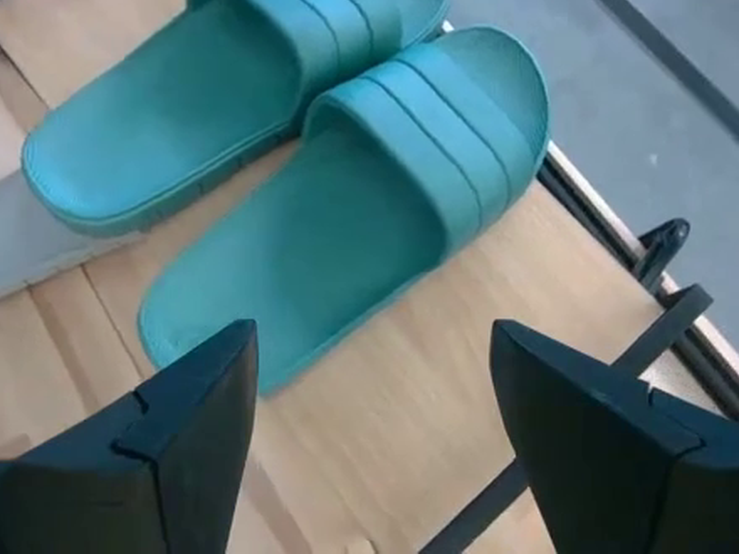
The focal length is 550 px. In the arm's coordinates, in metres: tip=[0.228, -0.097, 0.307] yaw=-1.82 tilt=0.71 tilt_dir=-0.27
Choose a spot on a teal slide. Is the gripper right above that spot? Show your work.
Teal slide: pixel (415, 162)
Spot straight below the gripper: (352, 408)
Gap right in the picture: about 0.026 m
Gap up in the picture: about 0.101 m
Picture right, in the arm's axes = (cos(yaw), sin(yaw)) = (cos(-1.82), sin(-1.82)) = (-0.247, -0.969)
Picture up, in the arm's axes = (-sin(yaw), cos(yaw)) = (0.969, -0.247)
Move = gap right * picture right + gap up * picture up = 0.026 * (-0.247, -0.969) + 0.101 * (0.969, -0.247) = (0.091, -0.050) m
Target = tip + move = (0.228, -0.097) + (0.091, -0.050) = (0.319, -0.147) m
Distance to move = sqrt(0.091^2 + (-0.050)^2) = 0.104 m
Lined up (within 0.02 m)? 0.104 >= 0.02, so no
